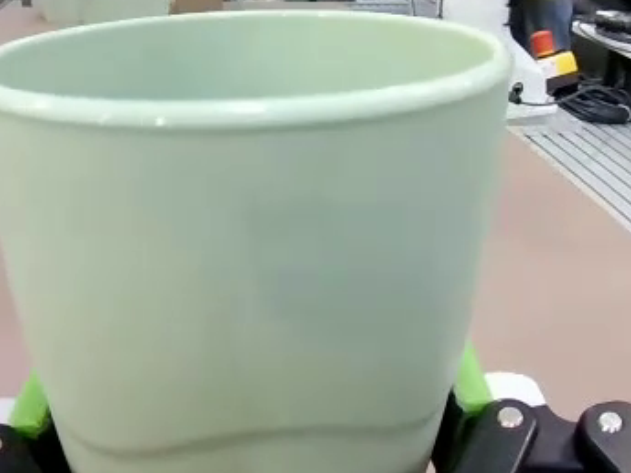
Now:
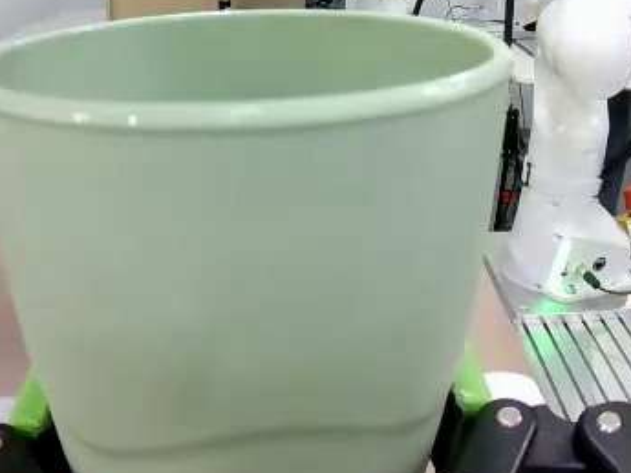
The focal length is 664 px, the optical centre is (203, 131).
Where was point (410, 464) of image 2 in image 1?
on the gripper
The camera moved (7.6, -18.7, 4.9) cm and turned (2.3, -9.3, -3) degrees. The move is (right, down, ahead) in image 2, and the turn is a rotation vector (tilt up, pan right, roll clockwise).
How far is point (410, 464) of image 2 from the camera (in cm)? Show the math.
Match in image 1: it moves with the camera, so can't triangulate
Depth ≈ 9.2 cm
